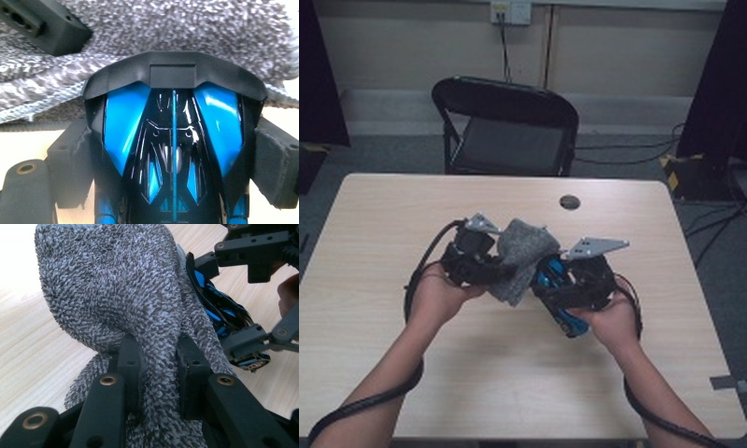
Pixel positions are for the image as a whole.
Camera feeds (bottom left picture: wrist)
Along the camera's viewing axis, the cloth @ (124, 289) is 0.096 metres out.
Along the camera's viewing axis, point (282, 308) is 0.190 metres out.
Along the camera's viewing axis, point (65, 300) is 0.105 metres out.
Along the camera's viewing axis, point (146, 246) is 0.107 metres out.
Along the camera's viewing axis, point (130, 267) is 0.100 metres out.
Along the camera's viewing axis, point (210, 289) is 0.162 metres out.
The depth offset of point (288, 341) relative to point (135, 383) is 0.049 metres.
